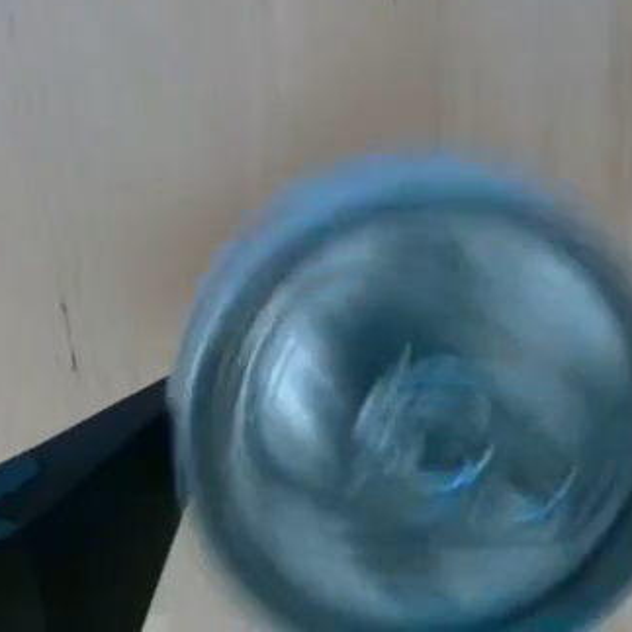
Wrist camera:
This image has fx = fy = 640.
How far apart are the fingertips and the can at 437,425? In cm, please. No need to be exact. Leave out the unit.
2

